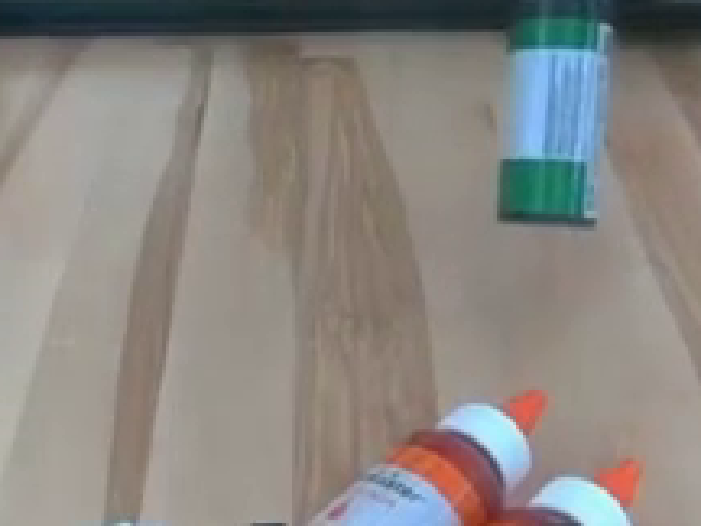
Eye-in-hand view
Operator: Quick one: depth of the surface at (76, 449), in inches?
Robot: About 13 in
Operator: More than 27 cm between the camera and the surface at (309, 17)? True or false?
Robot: True
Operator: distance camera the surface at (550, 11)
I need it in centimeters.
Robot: About 36 cm
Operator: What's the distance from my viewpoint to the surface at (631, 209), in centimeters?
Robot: About 44 cm
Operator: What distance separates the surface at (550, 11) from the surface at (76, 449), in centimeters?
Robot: About 21 cm
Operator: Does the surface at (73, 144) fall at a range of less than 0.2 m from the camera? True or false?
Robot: False
